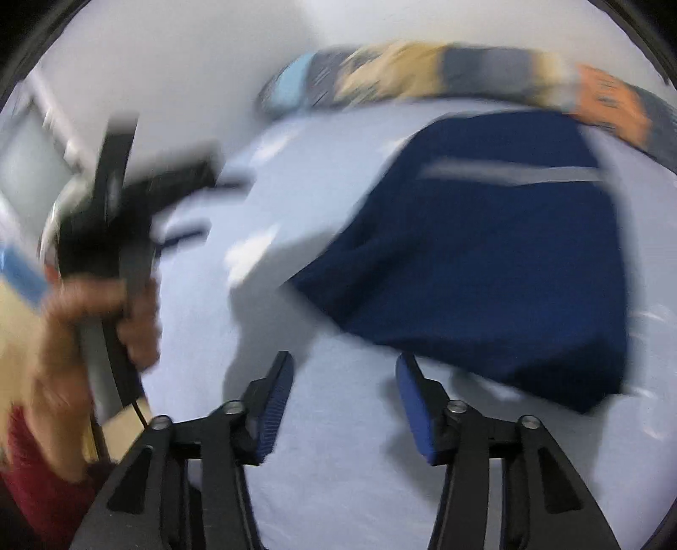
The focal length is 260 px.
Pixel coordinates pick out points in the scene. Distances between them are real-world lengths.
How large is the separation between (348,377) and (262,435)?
5.39 inches

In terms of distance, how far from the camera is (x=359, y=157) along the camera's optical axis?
404 millimetres

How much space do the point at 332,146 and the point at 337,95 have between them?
240 mm

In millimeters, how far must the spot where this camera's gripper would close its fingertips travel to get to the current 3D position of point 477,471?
88

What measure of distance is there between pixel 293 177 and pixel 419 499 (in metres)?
0.491

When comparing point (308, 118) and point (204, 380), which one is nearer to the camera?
point (204, 380)

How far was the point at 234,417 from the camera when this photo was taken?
7.5 cm

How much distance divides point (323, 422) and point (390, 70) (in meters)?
0.694

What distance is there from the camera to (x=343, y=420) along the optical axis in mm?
184

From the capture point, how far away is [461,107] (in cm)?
42.2

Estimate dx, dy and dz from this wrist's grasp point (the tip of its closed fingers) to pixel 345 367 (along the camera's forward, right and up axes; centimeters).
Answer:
(8.0, 0.1, -2.7)

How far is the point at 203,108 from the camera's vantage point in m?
0.557

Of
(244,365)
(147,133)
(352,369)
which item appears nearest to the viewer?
(352,369)

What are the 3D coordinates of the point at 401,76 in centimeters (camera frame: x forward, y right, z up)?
(45.0, 13.6, 50.1)

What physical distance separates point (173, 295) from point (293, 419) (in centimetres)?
33.8

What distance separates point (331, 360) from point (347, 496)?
115mm

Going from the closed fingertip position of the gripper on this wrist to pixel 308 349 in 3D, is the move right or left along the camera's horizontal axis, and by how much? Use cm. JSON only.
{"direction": "left", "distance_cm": 3.3}

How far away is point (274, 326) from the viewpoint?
0.269 m

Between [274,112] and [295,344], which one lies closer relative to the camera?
[295,344]

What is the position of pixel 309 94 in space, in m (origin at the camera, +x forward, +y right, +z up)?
(0.573, -0.094, 0.545)

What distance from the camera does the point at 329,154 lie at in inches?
17.64

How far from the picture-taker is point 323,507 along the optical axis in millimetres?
147

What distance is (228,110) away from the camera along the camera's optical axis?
62.2 centimetres

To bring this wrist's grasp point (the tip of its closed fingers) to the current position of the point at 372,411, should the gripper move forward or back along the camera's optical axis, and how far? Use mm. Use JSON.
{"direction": "forward", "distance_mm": 51}

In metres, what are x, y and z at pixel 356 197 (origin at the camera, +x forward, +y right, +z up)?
(0.345, 0.019, 0.128)

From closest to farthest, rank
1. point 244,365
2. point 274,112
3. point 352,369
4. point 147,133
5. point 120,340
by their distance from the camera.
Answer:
point 120,340, point 352,369, point 244,365, point 147,133, point 274,112

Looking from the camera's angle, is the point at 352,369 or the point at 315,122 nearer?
the point at 352,369
